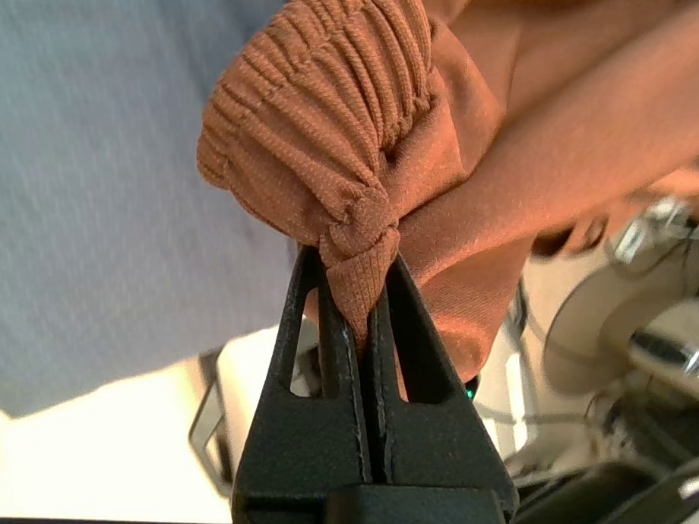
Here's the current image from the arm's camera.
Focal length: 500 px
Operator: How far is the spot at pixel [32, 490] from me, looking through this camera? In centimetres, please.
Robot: 76.1 cm
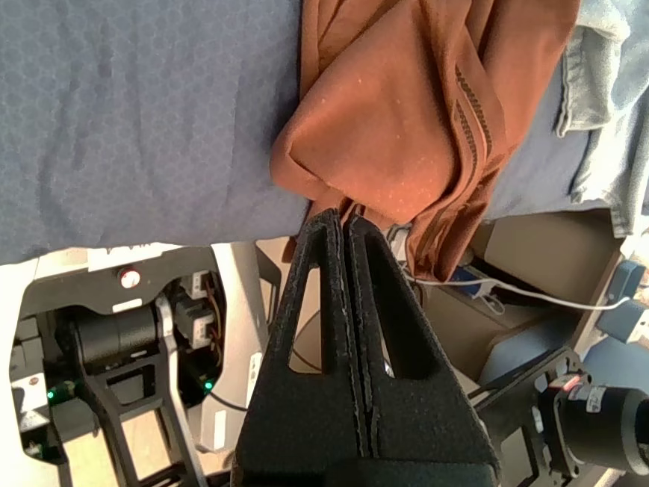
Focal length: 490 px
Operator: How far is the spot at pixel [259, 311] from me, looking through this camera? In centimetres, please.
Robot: 82.6 cm
